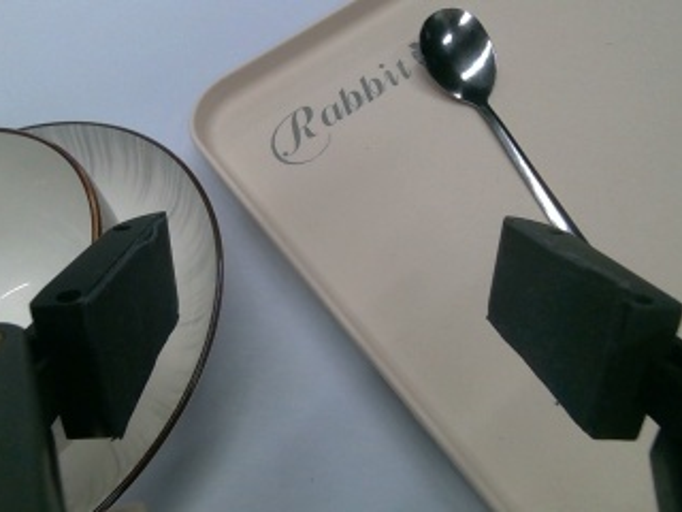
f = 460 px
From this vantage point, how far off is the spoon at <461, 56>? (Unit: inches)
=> 8.9in
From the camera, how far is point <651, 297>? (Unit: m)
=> 0.075m
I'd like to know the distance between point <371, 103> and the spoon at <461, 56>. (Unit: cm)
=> 4.7cm
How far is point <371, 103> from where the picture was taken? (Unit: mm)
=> 233mm
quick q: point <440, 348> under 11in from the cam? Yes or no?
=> Yes
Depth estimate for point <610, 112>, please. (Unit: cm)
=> 21.8cm
